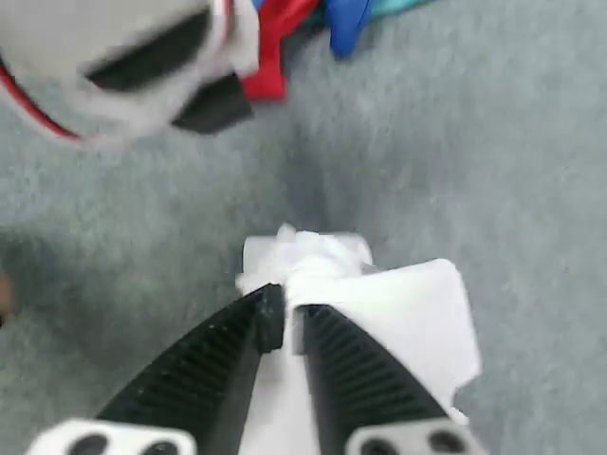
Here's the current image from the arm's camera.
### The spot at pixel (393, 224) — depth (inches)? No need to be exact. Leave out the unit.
12

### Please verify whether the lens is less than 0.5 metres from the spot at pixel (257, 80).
Yes

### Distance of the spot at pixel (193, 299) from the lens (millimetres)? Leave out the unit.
279

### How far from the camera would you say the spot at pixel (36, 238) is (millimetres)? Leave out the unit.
254

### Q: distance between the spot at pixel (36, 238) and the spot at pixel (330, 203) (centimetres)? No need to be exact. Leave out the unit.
18

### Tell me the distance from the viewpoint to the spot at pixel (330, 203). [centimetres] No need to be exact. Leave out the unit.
30

